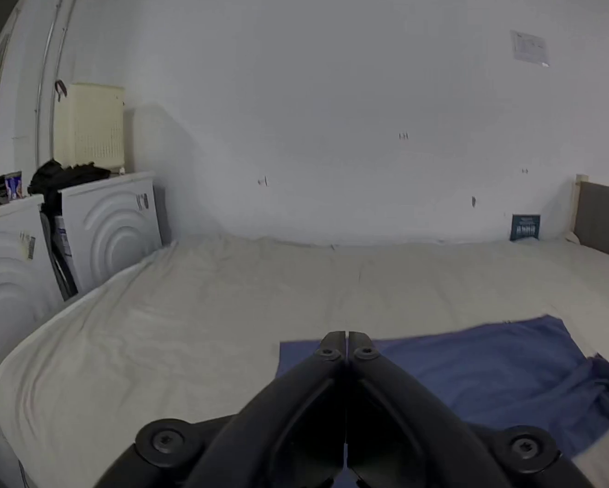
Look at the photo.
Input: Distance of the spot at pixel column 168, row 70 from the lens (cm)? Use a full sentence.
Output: The depth of the spot at pixel column 168, row 70 is 112.9 centimeters.
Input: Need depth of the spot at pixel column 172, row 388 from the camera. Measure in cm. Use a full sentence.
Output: The camera sees the spot at pixel column 172, row 388 at a depth of 39.7 centimeters.
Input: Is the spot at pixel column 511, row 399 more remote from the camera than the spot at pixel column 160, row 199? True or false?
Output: False.
